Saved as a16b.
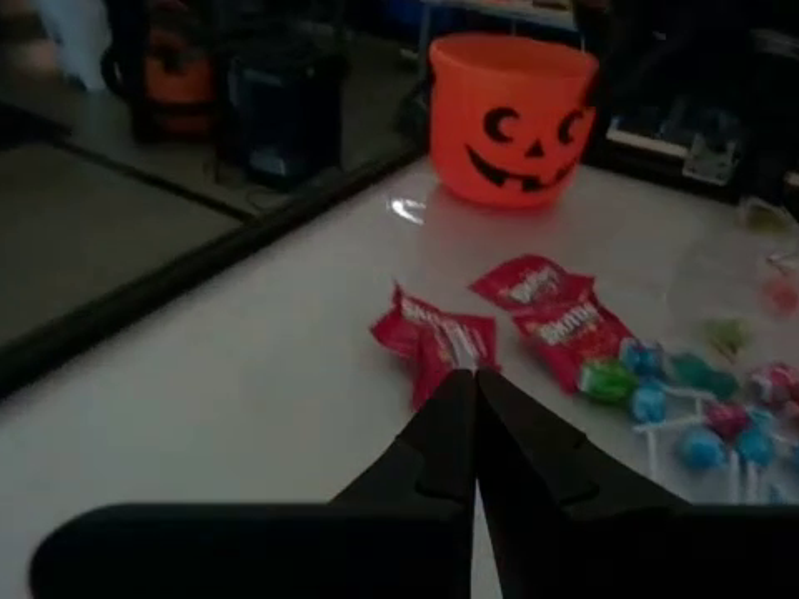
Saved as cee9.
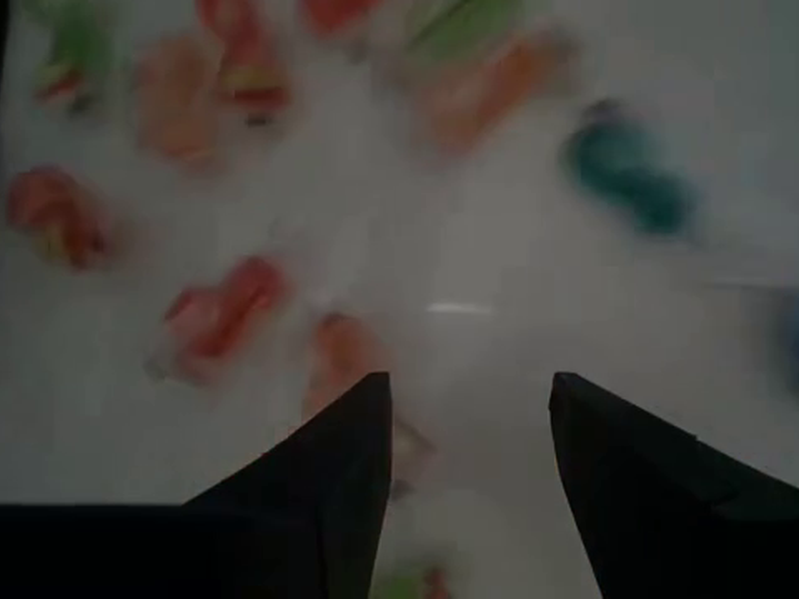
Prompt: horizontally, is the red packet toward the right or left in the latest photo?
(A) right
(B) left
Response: B

